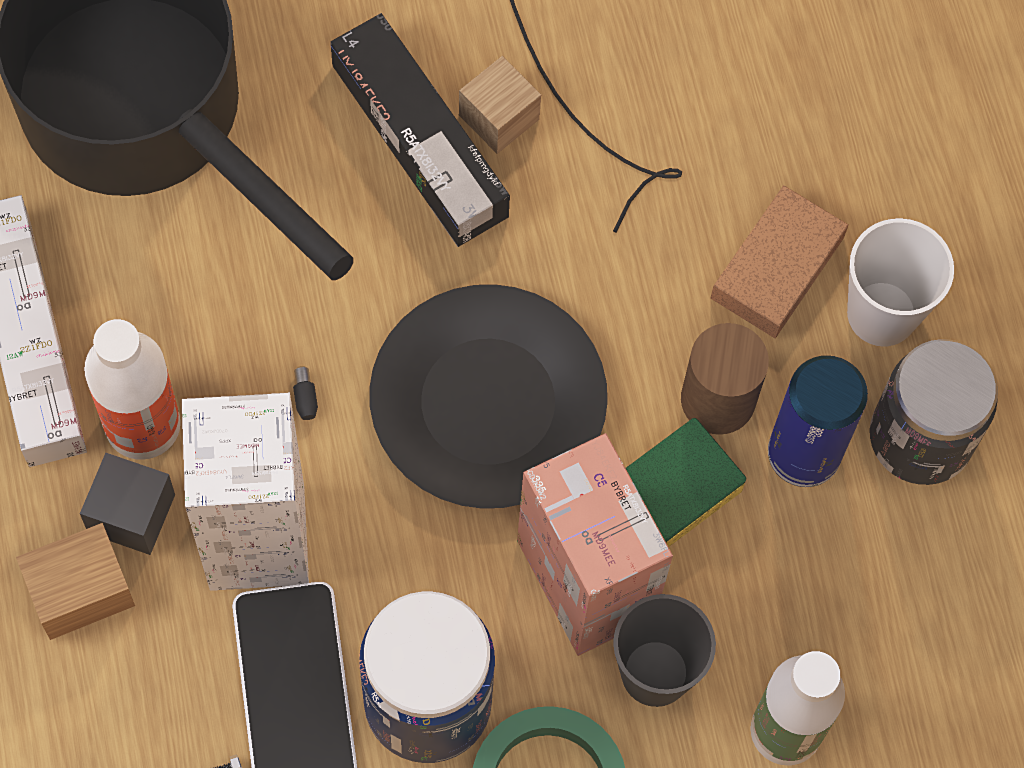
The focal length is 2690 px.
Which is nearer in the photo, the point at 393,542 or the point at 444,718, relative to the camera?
the point at 444,718

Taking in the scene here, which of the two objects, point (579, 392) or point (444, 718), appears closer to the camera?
point (444, 718)

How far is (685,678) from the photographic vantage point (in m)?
1.87

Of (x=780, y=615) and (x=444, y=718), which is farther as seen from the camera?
(x=780, y=615)

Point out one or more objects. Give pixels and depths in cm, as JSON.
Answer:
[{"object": "jar", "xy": [427, 676], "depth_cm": 172.8}, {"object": "box", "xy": [245, 490], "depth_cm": 170.7}]

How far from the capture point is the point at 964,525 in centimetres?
191.8

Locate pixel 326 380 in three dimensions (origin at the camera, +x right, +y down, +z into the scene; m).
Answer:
(-0.134, -0.003, 1.944)

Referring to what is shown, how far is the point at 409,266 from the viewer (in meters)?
1.98

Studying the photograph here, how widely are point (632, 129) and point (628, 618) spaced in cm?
40.5

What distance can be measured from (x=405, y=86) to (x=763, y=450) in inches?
14.73

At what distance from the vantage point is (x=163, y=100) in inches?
79.23

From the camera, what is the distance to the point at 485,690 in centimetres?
174.5

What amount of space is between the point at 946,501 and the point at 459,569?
0.35 m

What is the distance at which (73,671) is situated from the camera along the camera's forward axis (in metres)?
1.87

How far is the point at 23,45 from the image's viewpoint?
6.554ft

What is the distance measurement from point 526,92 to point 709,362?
260 millimetres

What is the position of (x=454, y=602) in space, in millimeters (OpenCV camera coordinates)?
(-37, 141, 1745)

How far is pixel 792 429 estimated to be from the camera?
1834 mm
